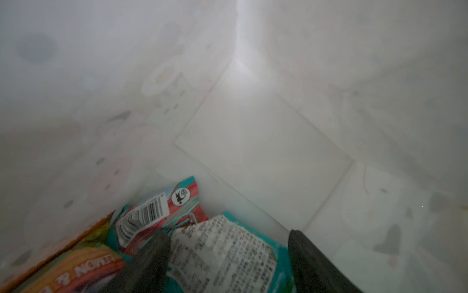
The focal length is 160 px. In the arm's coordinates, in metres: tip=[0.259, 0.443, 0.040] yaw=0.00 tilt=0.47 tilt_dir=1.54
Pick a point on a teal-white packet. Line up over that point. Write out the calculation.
Teal-white packet: at (228, 253)
Going straight down, the gripper lands at: (230, 239)
Error right in the image: about -0.002 m
Error up in the image: about -0.004 m
Image right, in the arm's axes = (cos(yaw), sin(yaw)) = (cos(0.00), sin(0.00)) = (1.000, 0.000)
Image up, in the arm's axes = (-sin(yaw), cos(yaw)) = (0.000, 1.000)
Move = error right * image right + error up * image up = -0.002 * (1.000, 0.000) + (-0.004) * (0.000, 1.000) = (-0.002, -0.004) m
New position = tip + move = (0.259, 0.443) + (-0.002, -0.004) = (0.257, 0.439) m
Length of the move = sqrt((-0.002)^2 + (-0.004)^2) = 0.004 m
Already lined up (within 0.02 m)? 0.004 < 0.02, so yes
